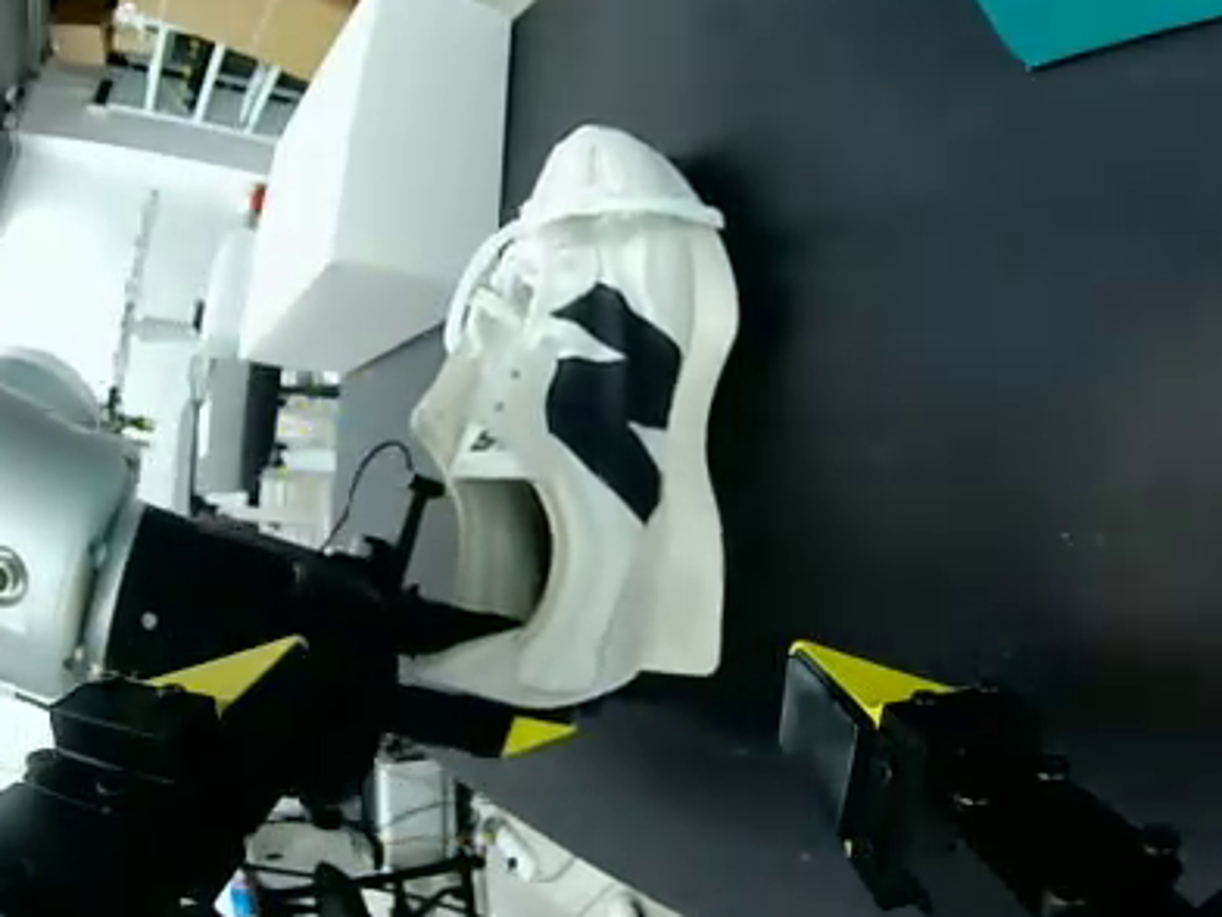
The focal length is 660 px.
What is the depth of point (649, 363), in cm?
27.4
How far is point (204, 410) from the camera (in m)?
2.191
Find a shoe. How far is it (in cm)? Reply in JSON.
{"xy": [565, 403], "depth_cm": 25.9}
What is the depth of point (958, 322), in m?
0.225
